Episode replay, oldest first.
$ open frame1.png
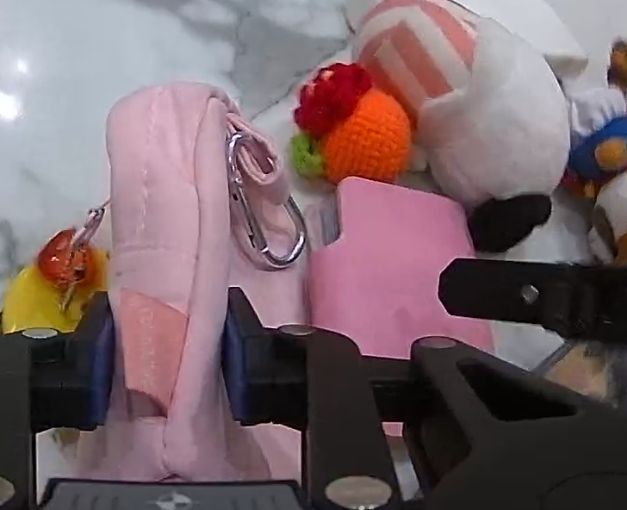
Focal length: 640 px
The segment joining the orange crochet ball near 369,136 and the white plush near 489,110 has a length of 5.0 centimetres.
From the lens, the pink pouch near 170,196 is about 13.3 centimetres away.
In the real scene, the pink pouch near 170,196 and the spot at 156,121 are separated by 1.9 centimetres, point to point.
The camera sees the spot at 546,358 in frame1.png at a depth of 26.7 centimetres.
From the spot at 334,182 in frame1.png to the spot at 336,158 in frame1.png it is 1.0 centimetres.
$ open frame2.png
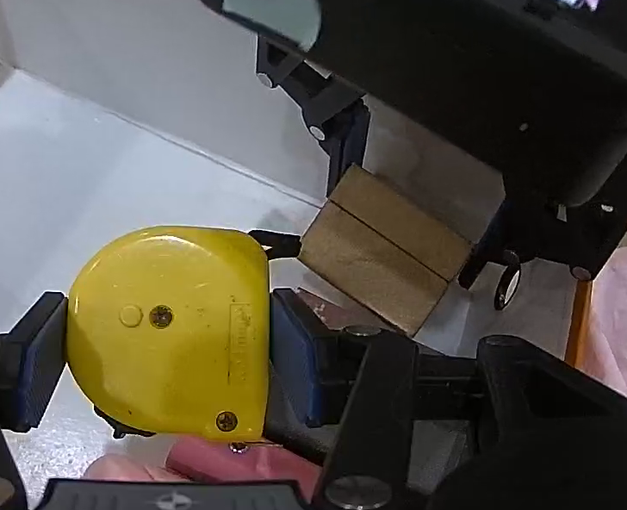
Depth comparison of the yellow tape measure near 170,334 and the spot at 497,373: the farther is the yellow tape measure near 170,334.
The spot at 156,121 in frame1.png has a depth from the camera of 13.8 centimetres.
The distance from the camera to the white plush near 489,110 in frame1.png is 24.2 centimetres.
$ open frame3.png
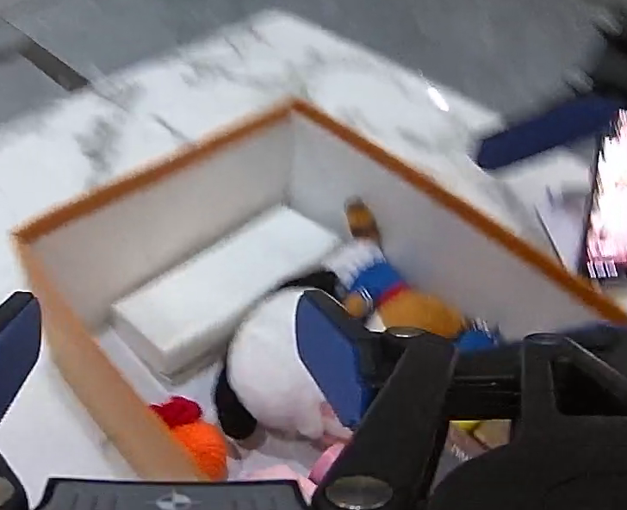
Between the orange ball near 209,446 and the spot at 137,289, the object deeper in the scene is the spot at 137,289.
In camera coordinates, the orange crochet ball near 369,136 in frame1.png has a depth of 24.5 centimetres.
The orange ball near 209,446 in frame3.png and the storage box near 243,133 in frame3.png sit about 18.7 centimetres from each other.
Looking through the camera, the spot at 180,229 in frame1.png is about 13.1 centimetres away.
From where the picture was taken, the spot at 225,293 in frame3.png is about 40.0 centimetres away.
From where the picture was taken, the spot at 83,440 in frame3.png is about 34.0 centimetres away.
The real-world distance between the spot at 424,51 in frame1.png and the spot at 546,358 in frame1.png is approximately 14.0 centimetres.
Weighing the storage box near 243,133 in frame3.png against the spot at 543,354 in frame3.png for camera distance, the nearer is the spot at 543,354 in frame3.png.
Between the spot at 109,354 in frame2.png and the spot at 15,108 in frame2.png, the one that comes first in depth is the spot at 109,354 in frame2.png.
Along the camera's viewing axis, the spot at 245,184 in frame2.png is 30.6 centimetres out.
